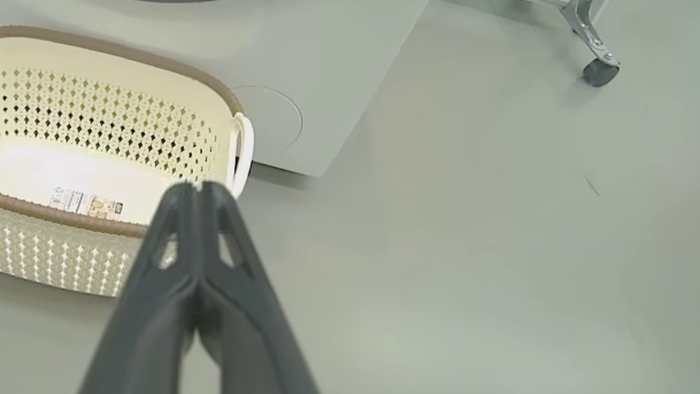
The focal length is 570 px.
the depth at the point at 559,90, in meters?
1.156
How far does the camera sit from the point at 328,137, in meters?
0.638
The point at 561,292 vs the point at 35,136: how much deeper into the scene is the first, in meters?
0.222
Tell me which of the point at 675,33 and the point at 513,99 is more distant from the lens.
point at 675,33
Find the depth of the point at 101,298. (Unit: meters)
0.497
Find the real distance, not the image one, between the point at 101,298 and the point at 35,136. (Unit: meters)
0.206
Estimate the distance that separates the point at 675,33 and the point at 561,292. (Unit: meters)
1.175
